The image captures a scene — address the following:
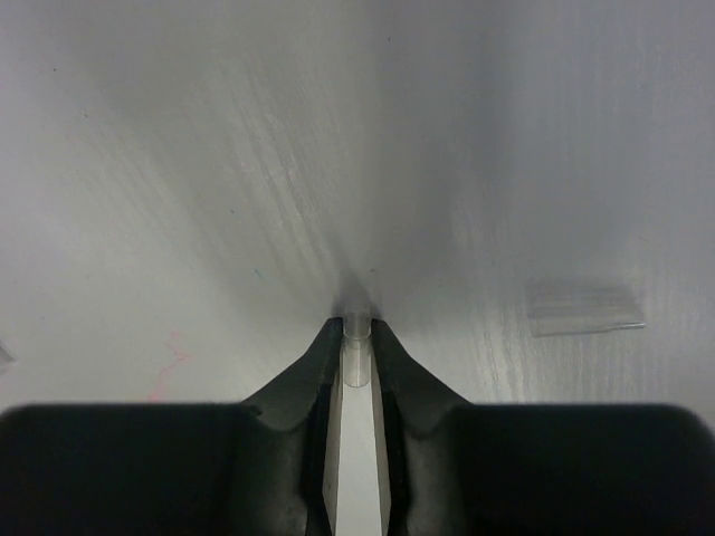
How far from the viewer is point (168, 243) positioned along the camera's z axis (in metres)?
0.14

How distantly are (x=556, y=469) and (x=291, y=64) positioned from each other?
4.08 inches

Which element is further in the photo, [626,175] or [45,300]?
[45,300]

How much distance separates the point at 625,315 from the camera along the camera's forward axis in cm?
14.1

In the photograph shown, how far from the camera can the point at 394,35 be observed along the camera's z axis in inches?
3.97

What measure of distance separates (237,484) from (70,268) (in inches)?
5.57

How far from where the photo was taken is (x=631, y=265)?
5.14 inches

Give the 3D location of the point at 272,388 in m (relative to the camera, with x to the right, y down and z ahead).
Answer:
(-0.018, 0.023, 0.089)

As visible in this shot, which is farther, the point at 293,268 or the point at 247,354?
the point at 247,354

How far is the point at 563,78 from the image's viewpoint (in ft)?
0.34

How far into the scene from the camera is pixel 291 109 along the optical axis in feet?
0.37

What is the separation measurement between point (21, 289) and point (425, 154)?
146mm

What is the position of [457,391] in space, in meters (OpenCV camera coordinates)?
(0.036, 0.045, 0.166)

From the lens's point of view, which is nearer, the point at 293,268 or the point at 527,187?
the point at 527,187

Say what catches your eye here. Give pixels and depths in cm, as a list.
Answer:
- whitish cap (355, 341): 15.4 cm

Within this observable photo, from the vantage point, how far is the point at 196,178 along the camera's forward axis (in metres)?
0.12

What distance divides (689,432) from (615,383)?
145 millimetres

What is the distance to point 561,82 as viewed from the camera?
0.341ft
